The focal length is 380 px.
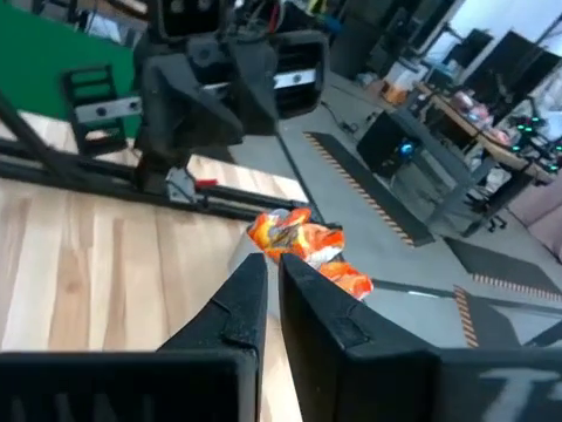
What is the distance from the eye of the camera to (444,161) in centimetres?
355.9

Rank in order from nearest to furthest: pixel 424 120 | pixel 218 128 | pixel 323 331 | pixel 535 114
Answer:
pixel 323 331
pixel 218 128
pixel 535 114
pixel 424 120

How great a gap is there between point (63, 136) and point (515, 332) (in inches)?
127.19

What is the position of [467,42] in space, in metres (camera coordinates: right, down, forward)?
(2.068, -1.876, 4.437)

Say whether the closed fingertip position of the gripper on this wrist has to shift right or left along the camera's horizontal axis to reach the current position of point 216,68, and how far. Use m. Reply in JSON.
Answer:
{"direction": "left", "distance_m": 0.044}

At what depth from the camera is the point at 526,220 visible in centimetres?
489.3

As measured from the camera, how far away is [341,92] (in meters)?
5.439

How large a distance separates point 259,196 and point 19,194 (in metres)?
0.440

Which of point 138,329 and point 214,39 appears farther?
point 138,329

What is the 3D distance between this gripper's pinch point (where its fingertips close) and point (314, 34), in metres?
0.224

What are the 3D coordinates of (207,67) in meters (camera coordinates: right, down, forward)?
(-0.050, -0.098, 0.255)

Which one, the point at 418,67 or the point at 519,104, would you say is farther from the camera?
the point at 418,67

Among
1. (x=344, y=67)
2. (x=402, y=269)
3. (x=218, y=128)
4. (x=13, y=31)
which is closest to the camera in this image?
(x=218, y=128)

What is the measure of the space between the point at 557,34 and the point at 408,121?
1.486 metres

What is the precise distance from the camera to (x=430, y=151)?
3667mm

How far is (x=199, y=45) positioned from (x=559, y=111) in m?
4.150

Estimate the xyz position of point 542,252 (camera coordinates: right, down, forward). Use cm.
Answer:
(296.3, 47.3, 462.9)

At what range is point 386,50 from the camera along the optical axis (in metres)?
5.534

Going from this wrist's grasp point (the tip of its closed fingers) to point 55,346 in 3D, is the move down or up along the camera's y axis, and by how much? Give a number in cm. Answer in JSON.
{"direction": "down", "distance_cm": 13.1}

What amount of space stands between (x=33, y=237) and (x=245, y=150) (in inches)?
94.67

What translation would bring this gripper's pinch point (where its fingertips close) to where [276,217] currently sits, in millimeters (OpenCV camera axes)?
(-8, -8, 501)

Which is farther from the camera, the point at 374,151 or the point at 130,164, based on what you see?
the point at 374,151

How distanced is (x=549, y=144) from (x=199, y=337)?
13.114 ft

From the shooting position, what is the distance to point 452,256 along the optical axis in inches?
131.26

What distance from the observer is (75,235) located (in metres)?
0.510

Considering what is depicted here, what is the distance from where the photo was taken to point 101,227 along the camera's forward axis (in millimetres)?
544

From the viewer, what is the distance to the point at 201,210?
26.91 inches
